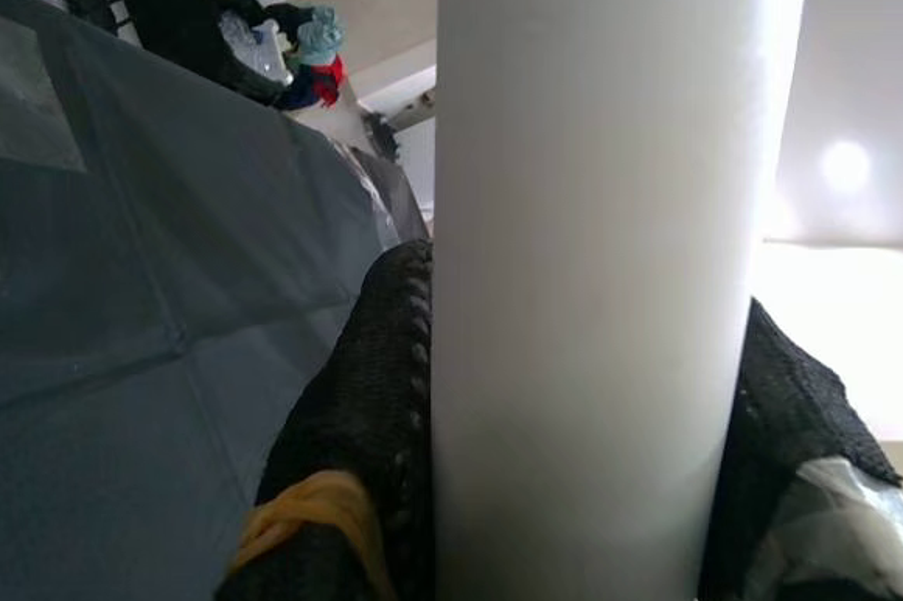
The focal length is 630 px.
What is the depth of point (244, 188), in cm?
33.1
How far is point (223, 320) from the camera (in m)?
0.27
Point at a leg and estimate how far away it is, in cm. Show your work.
Pixel: (594, 188)
Edge pixels: (435, 247), (752, 251)
Size in the image = √((752 − 435)² + (251 − 247)²) = 317 px
True size ≈ 2.9 cm
Distance from the camera = focal length × true size / size in the image = 630 × 2.9 / 317 = 5.8 cm
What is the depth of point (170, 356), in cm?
22.6
